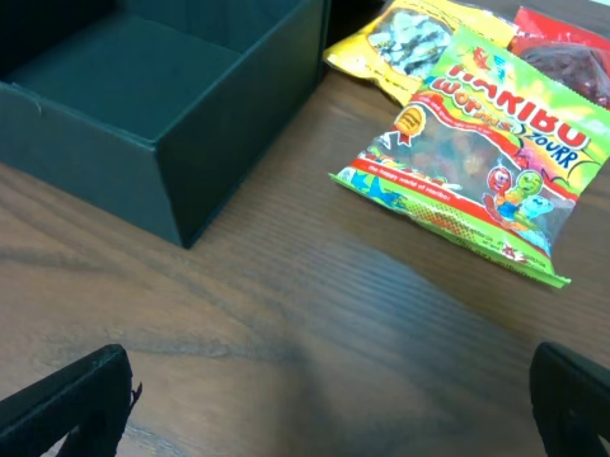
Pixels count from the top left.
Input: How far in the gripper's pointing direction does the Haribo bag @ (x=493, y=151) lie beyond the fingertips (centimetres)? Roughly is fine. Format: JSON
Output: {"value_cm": 19}
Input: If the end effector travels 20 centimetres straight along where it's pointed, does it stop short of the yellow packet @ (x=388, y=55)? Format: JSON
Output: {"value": true}
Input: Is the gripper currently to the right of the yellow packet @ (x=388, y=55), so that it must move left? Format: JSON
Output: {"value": false}
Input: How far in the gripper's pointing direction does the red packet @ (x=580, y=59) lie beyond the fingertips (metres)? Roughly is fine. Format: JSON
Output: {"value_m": 0.29}
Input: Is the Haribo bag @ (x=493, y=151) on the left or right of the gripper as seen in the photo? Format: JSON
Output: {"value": "right"}
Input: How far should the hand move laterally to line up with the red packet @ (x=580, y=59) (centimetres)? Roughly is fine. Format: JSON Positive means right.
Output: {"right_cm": 21}
